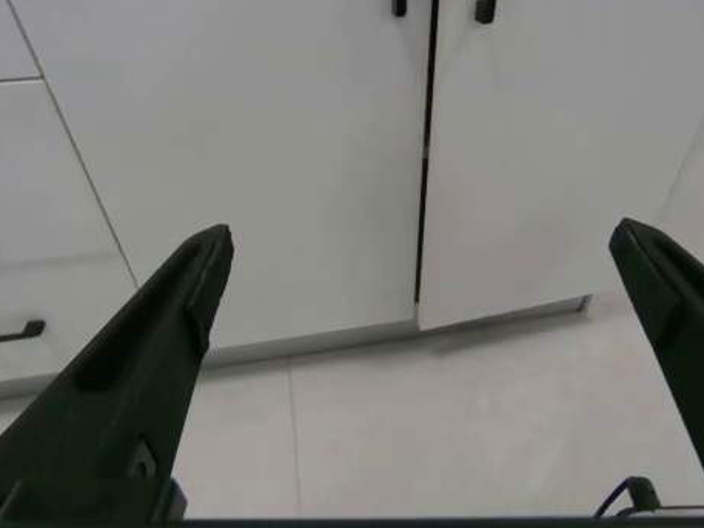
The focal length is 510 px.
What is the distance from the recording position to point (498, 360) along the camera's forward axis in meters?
0.85

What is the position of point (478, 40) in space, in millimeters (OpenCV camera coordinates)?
(136, -239, 535)

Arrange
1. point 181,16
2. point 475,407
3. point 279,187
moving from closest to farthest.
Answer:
point 181,16
point 279,187
point 475,407

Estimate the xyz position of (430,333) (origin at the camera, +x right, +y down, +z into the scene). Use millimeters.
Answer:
(143, 125, 904)

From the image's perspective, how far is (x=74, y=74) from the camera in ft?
1.70

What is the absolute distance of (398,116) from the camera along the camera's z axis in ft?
1.90

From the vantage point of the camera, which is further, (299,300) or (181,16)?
(299,300)

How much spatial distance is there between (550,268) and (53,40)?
68.7cm

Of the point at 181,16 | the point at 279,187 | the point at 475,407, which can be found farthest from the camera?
the point at 475,407

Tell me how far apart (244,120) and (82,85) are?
0.512 feet

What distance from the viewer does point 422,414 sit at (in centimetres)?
79.3

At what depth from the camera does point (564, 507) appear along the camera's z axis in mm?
677

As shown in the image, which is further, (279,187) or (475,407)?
(475,407)

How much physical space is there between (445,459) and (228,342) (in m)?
0.37

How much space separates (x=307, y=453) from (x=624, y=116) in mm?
640

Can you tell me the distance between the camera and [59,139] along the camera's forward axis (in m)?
0.56

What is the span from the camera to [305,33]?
512mm

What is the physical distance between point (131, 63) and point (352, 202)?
278 mm

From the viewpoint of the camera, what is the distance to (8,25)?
486 mm

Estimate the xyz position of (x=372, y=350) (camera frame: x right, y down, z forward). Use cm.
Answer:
(3.7, 15.1, 88.5)

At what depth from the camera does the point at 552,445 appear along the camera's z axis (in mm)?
742

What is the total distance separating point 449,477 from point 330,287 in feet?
1.06
